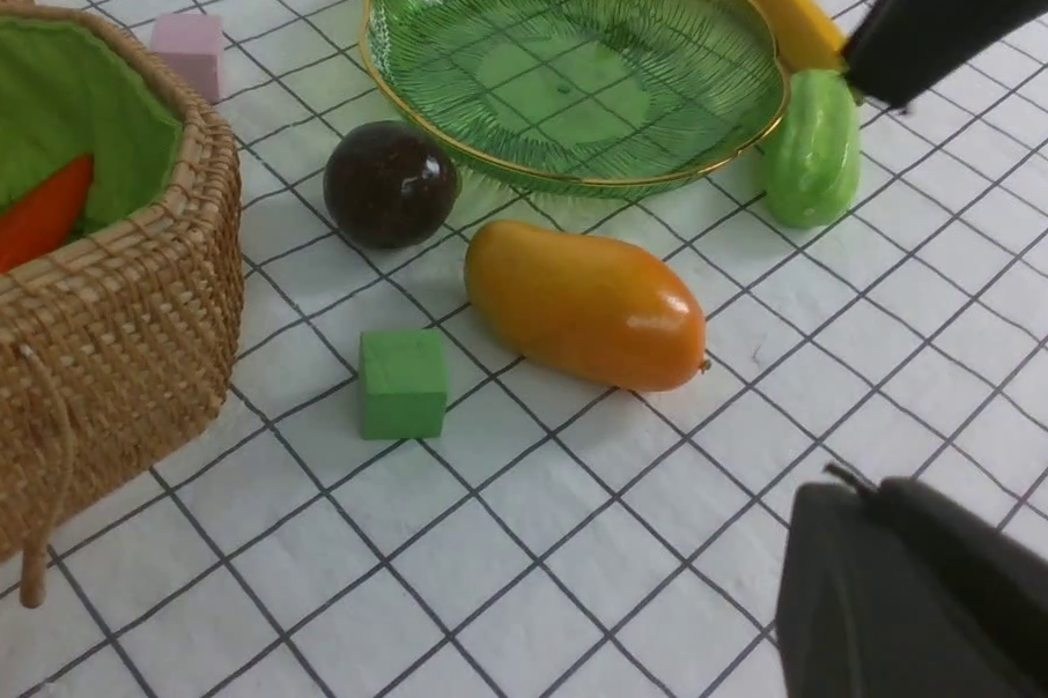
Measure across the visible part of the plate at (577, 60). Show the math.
Real span ~ 24.8 cm
Edges: (360, 35), (788, 87)
Apparent span = sqrt((788 - 360)**2 + (87 - 35)**2) = 431 px
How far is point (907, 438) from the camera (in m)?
0.49
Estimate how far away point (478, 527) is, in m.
0.44
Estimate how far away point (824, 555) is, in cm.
10.2
